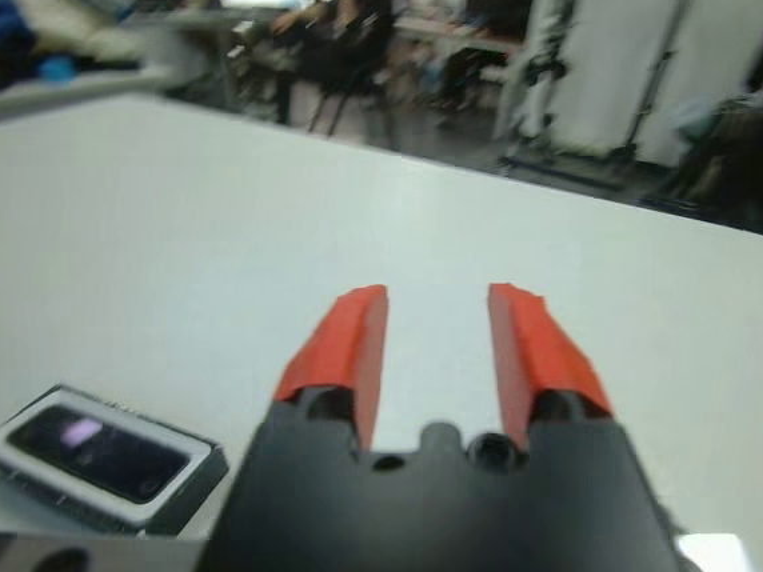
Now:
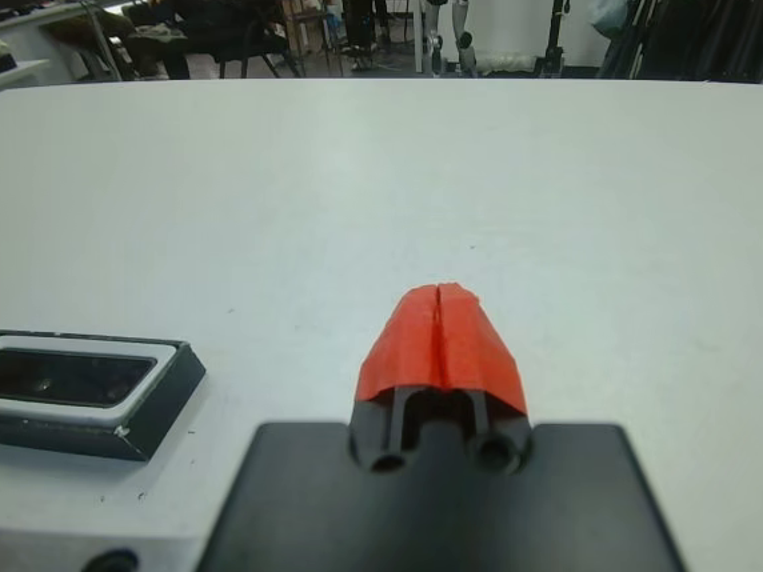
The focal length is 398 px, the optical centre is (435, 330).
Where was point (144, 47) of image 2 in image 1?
[256, 68]
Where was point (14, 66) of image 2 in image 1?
[136, 72]
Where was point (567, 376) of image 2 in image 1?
hidden
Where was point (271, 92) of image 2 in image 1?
[356, 161]
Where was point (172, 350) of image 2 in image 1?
[207, 449]
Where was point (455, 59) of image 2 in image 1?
[532, 134]
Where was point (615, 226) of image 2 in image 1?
[646, 394]
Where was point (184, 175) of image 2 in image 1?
[261, 237]
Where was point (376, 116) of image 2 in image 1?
[445, 211]
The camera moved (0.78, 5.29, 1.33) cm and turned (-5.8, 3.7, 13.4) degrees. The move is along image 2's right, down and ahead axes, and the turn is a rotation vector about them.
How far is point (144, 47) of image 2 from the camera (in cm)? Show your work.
In image 1: (256, 68)
Lens distortion: small
With the camera's turn undone = (256, 68) rotated by (5.8, -3.7, -13.4) degrees = (142, 54)
Disparity in y = 54 − 47 = 7 px, too small to triangulate
Estimated depth ≈ 198.6 cm
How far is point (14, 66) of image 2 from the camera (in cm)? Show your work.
In image 1: (136, 72)
Lens distortion: too large to triangulate
Estimated depth ≈ 76.3 cm
